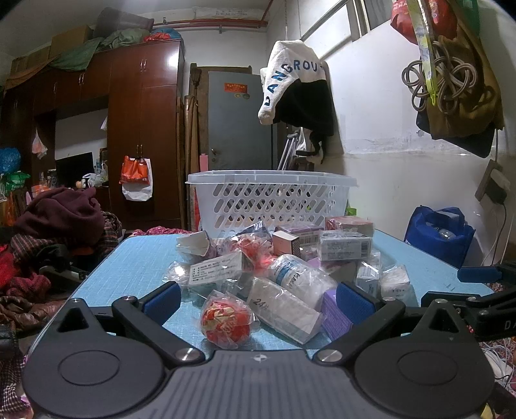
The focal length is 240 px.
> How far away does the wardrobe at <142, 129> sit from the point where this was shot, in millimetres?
2090 mm from the camera.
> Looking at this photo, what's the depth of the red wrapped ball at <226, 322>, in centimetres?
I'd say 17.6 cm.
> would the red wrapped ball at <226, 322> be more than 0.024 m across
Yep
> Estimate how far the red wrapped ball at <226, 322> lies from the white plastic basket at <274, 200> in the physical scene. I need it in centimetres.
The distance is about 23.5 cm.
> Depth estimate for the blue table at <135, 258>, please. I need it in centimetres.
It's 35.9 cm away.
